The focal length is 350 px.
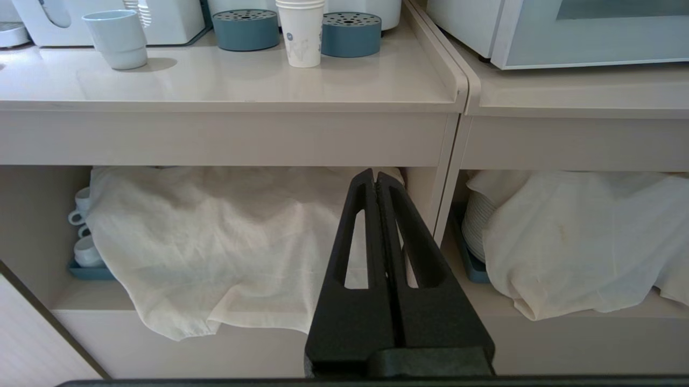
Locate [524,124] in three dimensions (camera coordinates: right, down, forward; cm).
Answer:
(24.0, -9.6, 47.2)

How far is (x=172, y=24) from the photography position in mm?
640

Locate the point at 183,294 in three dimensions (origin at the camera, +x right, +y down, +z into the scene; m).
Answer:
(-0.367, 0.223, 0.791)

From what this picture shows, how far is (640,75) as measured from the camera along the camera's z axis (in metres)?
0.545

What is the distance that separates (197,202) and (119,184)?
0.204 metres

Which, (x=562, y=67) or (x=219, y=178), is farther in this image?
(x=219, y=178)

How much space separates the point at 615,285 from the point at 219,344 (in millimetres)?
915

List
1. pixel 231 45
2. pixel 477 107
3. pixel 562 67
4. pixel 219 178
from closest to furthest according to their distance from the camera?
1. pixel 477 107
2. pixel 562 67
3. pixel 231 45
4. pixel 219 178

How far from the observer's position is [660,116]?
0.461 m

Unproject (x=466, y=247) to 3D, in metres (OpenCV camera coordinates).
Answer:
(0.306, 0.131, 0.893)

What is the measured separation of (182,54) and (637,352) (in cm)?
123.3

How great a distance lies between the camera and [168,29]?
0.644m

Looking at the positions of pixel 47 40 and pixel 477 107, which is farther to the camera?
pixel 47 40

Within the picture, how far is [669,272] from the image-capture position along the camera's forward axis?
785 millimetres

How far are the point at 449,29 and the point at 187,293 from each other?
0.792 meters

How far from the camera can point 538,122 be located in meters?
0.470

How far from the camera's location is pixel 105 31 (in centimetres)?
51.5

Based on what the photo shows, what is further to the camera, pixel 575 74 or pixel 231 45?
pixel 231 45

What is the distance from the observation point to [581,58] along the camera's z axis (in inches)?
20.89

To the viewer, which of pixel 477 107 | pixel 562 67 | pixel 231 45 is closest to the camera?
pixel 477 107

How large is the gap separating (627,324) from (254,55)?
0.982 meters

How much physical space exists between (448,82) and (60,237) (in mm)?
898

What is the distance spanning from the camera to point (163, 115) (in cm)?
47.2
